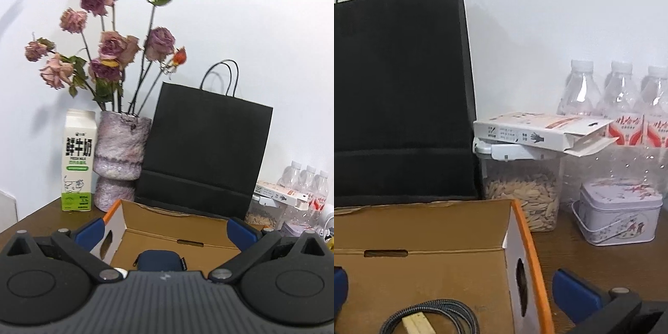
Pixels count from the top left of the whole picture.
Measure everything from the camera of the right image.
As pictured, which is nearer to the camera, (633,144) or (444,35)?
(444,35)

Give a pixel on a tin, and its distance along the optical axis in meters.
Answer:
(617, 212), 0.377 meters

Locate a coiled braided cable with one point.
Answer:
(473,326)

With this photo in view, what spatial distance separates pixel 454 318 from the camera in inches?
10.68

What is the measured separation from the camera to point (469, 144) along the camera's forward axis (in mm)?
369

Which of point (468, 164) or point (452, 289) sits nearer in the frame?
point (452, 289)

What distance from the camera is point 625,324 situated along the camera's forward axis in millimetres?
75

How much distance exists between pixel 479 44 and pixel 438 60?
133 millimetres

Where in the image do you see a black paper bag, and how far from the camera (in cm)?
[380,94], 35.5 cm

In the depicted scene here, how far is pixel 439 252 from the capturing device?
37.9 centimetres

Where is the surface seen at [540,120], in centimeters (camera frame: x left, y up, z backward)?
(-5.2, 6.0, -39.7)

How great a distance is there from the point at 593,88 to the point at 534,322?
0.341 m

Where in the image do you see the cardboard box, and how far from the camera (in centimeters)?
(399, 229), 36.4 centimeters

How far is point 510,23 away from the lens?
0.436 m

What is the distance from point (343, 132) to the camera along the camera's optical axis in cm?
37.1

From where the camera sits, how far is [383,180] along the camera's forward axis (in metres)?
0.390

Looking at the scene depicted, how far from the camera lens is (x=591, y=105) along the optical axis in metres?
0.445

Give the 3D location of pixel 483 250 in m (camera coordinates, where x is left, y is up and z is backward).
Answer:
(0.021, -0.104, -0.383)

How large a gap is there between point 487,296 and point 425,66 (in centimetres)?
26.3

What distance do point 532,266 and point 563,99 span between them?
29.2 centimetres

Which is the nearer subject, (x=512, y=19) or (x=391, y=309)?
(x=391, y=309)
